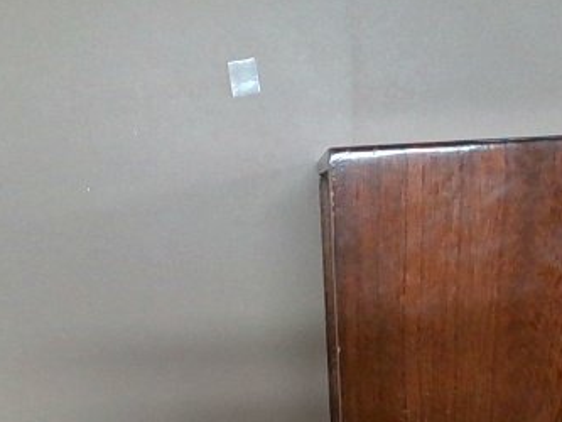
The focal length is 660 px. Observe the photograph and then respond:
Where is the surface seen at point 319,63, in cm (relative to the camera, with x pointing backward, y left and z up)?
(-56.9, -3.3, 12.4)

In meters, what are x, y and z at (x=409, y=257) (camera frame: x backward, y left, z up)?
(-0.364, -0.071, -0.026)

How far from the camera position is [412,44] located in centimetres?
56.8

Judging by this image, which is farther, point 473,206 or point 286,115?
point 286,115

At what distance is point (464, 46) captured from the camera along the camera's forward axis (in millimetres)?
567

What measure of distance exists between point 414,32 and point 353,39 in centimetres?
5.1

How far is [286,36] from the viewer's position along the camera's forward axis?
1.864 feet

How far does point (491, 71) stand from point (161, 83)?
28.2 cm

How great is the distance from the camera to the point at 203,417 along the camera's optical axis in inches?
22.83

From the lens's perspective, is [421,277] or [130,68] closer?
[421,277]

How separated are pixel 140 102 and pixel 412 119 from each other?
23.4cm

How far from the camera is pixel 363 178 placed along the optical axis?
0.363 m

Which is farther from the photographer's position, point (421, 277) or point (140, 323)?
point (140, 323)

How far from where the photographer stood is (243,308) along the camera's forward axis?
22.69 inches

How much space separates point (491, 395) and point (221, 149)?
31.1cm

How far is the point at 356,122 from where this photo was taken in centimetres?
57.1

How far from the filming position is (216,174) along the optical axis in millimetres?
573

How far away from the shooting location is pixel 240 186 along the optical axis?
57.3 centimetres

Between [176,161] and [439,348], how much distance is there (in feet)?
0.984

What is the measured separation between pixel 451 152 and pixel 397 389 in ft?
0.445

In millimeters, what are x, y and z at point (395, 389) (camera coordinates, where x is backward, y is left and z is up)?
(-367, -65, -102)
